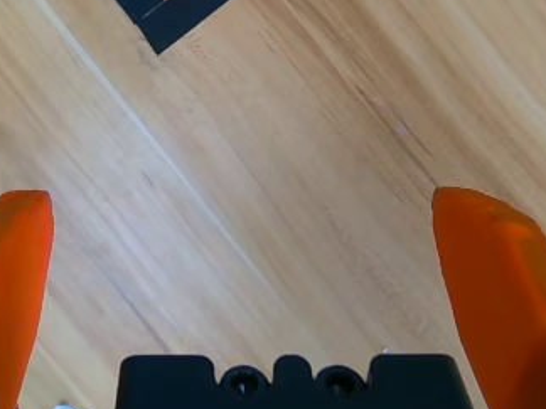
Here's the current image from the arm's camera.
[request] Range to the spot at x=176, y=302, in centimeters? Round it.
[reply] Roughly 34 cm from the viewpoint.
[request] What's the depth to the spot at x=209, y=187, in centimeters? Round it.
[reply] Close to 33 cm.
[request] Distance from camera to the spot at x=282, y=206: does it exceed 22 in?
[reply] no
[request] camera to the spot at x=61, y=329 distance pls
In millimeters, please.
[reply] The depth is 333 mm.
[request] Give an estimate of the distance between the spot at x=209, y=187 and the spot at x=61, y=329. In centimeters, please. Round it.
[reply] Looks like 11 cm.
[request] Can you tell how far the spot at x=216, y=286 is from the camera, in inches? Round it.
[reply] Around 13 in.
